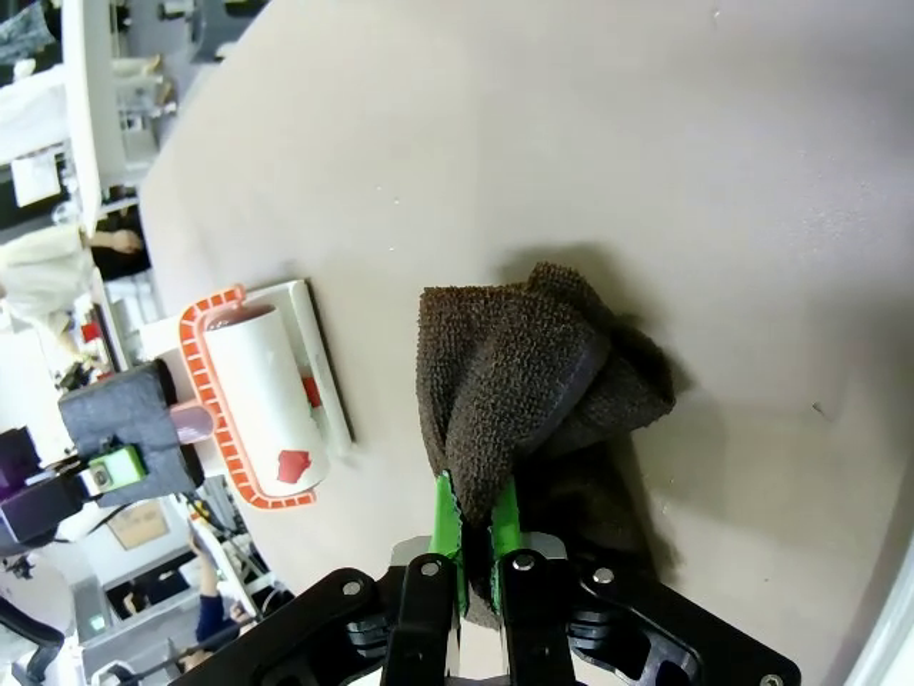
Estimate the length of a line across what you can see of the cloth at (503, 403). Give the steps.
Physical span ~ 6.5 cm
Endpoints: (418, 392), (648, 423)
Span in the image = sqrt((648 - 418)**2 + (423 - 392)**2) = 232 px
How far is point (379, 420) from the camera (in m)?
0.272
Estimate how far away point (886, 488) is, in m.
0.095
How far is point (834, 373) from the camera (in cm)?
10.1
